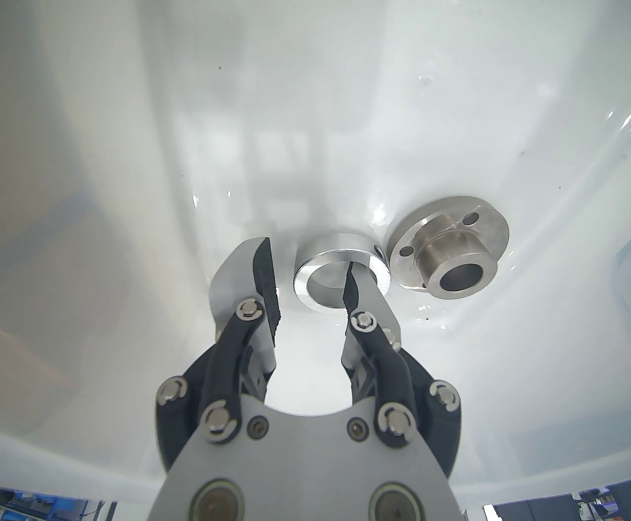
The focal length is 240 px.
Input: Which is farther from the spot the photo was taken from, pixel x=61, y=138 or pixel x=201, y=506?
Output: pixel x=61, y=138
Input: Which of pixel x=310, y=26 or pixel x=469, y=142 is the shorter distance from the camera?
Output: pixel x=310, y=26
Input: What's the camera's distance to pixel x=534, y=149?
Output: 8.8 cm
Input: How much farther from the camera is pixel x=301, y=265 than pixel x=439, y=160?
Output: 2.5 cm
